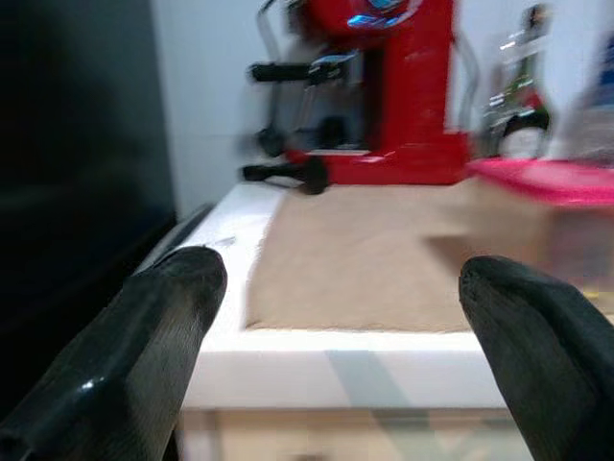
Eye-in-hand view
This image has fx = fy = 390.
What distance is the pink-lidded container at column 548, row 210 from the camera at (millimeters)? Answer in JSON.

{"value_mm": 181}

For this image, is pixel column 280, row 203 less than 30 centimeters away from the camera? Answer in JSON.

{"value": false}

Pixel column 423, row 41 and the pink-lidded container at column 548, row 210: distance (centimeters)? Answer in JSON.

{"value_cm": 36.5}

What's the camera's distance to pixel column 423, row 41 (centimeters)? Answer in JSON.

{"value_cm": 47.2}

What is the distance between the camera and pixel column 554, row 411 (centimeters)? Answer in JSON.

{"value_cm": 6.7}

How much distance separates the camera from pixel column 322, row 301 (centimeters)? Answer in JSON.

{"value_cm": 21.6}

